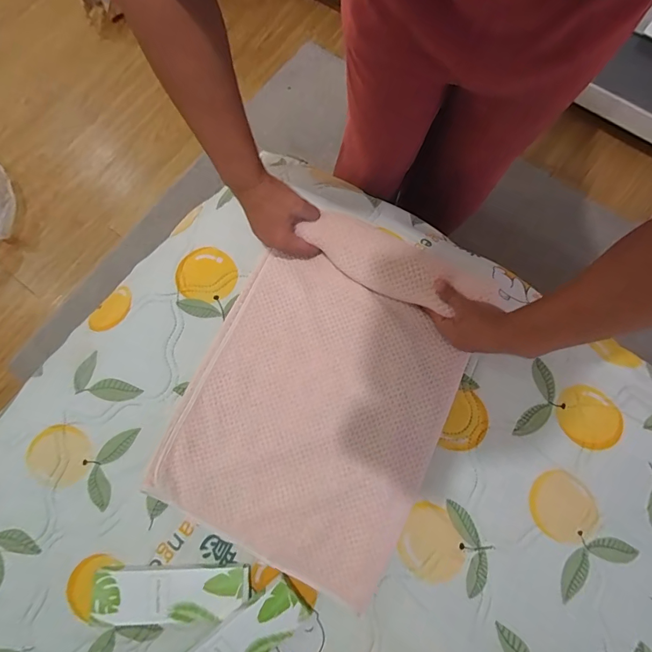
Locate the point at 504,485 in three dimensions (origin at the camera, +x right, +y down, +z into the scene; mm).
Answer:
(227, 203, 513)

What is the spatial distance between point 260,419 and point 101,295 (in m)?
0.825

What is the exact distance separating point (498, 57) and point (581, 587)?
636 mm

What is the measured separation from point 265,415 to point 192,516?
152mm

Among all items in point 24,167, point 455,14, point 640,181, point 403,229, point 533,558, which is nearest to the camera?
point 455,14

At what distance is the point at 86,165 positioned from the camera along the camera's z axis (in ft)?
3.921

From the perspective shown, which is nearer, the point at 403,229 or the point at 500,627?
the point at 500,627

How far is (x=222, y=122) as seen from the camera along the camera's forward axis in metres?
0.420

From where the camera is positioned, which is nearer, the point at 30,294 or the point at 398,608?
the point at 398,608

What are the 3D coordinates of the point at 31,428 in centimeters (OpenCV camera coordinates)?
(-40.1, 13.9, 54.6)

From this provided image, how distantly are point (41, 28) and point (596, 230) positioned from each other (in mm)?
1838

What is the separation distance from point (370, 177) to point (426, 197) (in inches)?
12.84

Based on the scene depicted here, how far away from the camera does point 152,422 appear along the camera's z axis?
1.784 feet

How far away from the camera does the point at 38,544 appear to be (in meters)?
0.514

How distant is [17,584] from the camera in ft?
1.652

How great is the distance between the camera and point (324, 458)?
1.659 feet

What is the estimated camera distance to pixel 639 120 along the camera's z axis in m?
1.020

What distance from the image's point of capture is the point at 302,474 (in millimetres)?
503

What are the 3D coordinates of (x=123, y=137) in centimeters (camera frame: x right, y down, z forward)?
(-61.3, -57.1, 121.3)

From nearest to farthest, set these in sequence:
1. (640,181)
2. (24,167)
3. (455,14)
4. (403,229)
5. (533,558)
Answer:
(455,14), (533,558), (403,229), (640,181), (24,167)

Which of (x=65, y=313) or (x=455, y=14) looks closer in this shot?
(x=455, y=14)

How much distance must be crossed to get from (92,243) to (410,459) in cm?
108.0

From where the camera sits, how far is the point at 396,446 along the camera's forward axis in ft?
1.658
